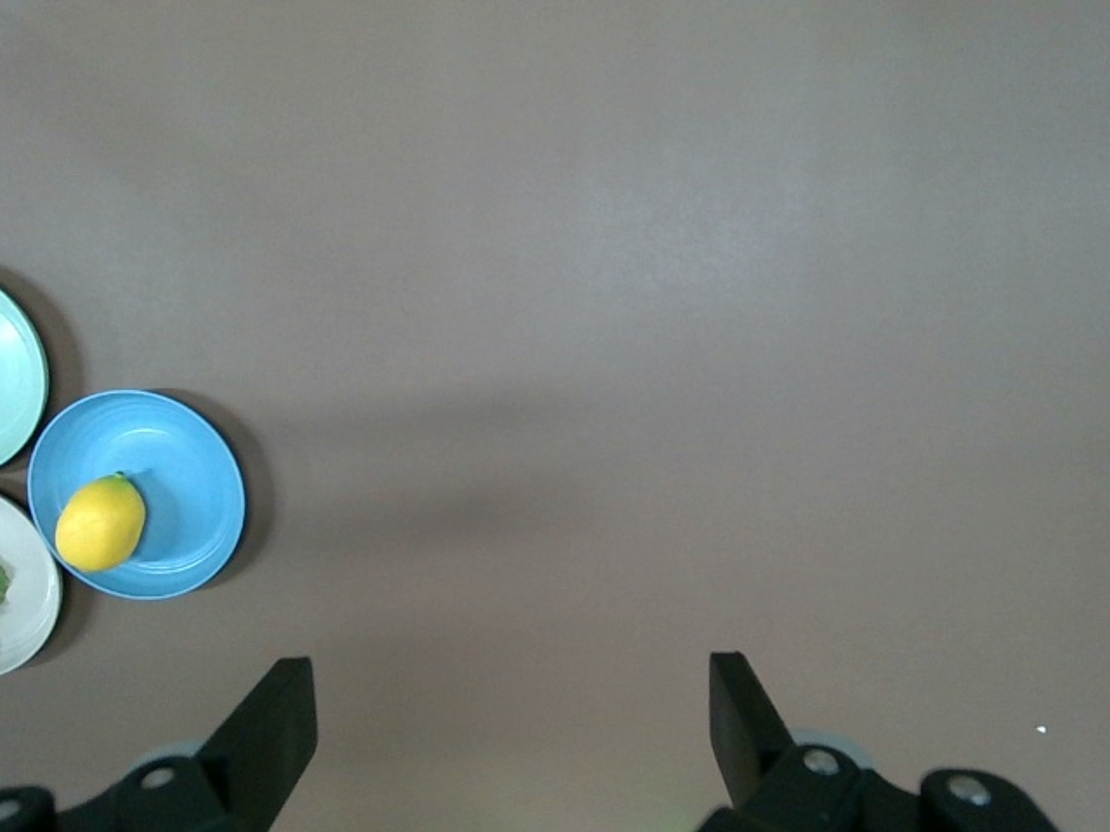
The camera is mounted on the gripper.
the blue plate width (real) - 199 mm.
